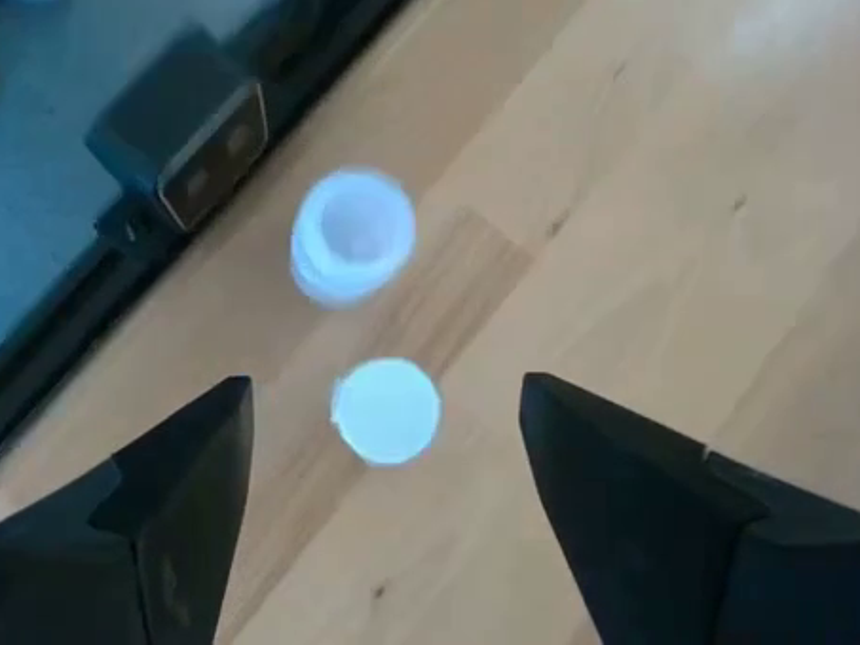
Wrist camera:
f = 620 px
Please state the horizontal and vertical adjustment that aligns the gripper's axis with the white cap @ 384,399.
It's 0.1 centimetres right and 2.2 centimetres down.
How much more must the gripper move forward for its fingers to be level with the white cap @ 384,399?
Looks like 4.2 centimetres.
